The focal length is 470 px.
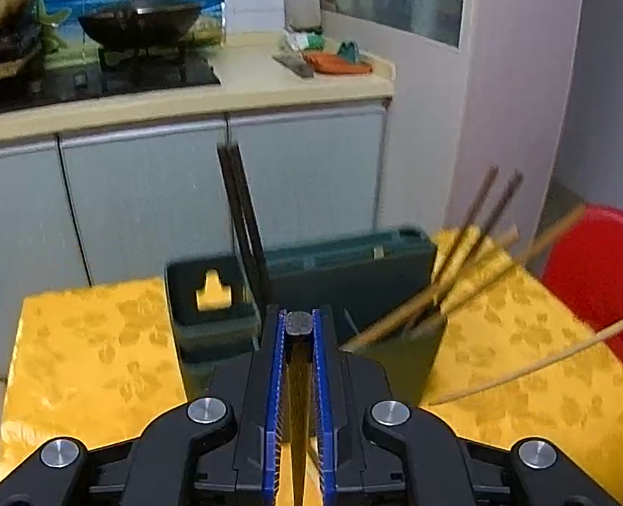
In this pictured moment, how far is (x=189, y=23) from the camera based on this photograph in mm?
1027

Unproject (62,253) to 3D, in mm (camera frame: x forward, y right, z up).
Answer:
(977, -574, -12)

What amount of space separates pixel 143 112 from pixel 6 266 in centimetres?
50.1

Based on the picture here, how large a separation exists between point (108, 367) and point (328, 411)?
1.433ft

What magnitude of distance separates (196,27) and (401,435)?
1452 mm

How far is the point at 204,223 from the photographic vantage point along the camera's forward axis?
107.1cm

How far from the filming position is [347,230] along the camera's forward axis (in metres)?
1.234

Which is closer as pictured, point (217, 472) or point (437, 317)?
point (217, 472)

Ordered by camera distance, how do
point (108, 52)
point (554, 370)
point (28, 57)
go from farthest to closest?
1. point (108, 52)
2. point (28, 57)
3. point (554, 370)

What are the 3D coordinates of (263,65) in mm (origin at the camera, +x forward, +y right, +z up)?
(1151, -124, 488)

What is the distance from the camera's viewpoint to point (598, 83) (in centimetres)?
181.3

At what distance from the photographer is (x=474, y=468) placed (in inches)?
2.90

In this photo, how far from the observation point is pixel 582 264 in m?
0.846

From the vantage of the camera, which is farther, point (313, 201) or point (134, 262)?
point (313, 201)

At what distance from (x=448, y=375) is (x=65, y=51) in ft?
4.482

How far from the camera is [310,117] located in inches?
40.11

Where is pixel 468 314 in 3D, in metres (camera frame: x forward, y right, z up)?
(0.543, 0.189, -0.077)

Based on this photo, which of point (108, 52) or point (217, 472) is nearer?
point (217, 472)

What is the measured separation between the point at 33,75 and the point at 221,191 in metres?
0.629

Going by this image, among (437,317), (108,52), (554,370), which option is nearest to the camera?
(437,317)

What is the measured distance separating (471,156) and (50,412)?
2.754 ft

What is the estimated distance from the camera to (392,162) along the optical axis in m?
1.111

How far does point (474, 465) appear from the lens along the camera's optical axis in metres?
0.075
